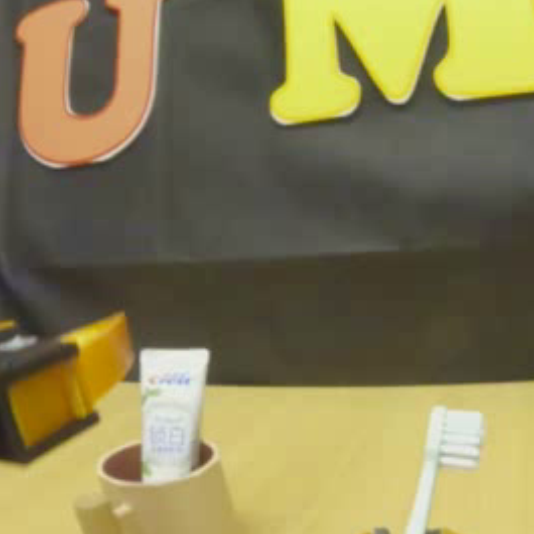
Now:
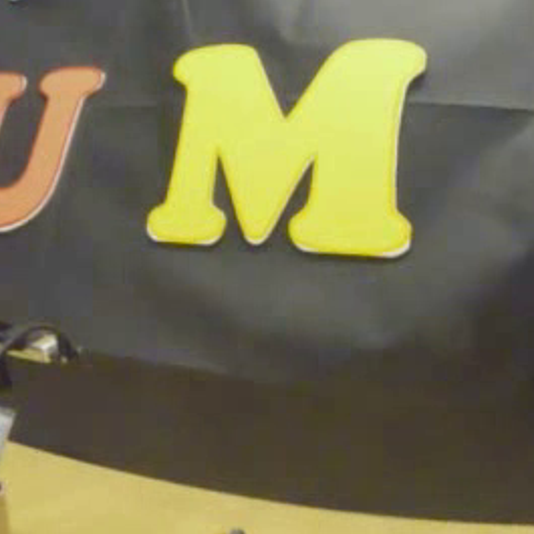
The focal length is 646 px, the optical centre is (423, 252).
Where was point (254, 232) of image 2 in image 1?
[396, 91]
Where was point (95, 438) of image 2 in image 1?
[264, 356]
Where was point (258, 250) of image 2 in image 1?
[405, 110]
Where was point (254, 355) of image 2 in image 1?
[428, 224]
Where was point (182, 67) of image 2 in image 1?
out of view
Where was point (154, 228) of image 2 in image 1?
[280, 111]
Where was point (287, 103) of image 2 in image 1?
out of view
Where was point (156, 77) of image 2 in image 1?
out of view
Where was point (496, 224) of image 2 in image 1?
out of view
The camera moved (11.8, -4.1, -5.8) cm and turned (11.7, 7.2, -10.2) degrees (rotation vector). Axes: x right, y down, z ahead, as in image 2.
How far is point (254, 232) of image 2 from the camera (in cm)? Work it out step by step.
In image 1: (396, 91)
Lens distortion: too large to triangulate
Depth by eye ≈ 80.1 cm
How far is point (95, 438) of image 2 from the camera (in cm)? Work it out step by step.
In image 1: (264, 356)
Lens distortion: too large to triangulate
Depth by eye ≈ 78.6 cm
